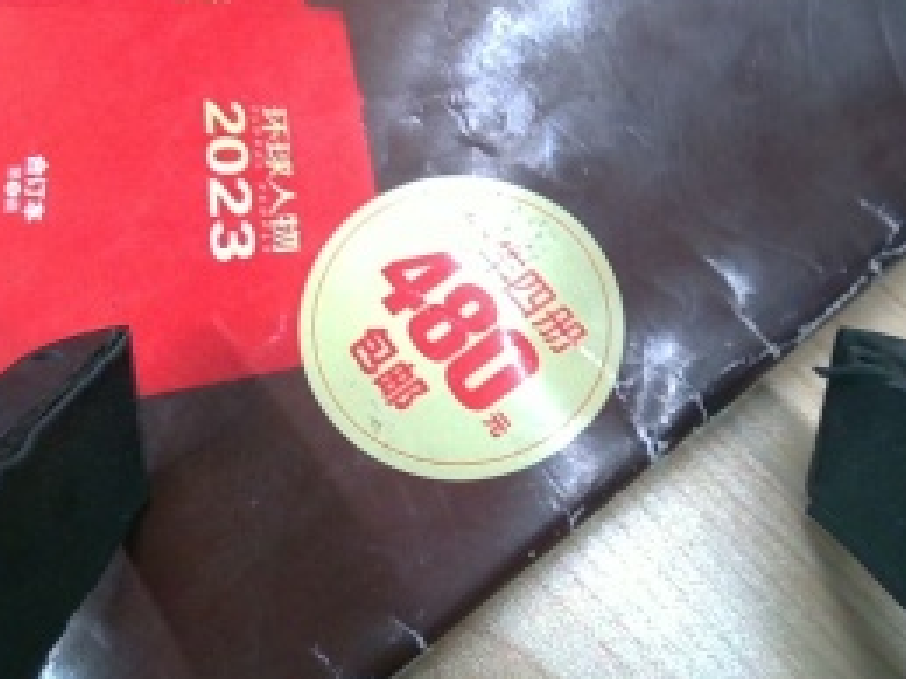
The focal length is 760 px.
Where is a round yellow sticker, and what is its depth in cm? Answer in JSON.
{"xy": [459, 309], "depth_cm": 10.3}
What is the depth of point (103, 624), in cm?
8.5
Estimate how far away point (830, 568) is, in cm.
9.2
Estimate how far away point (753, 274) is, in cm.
10.3
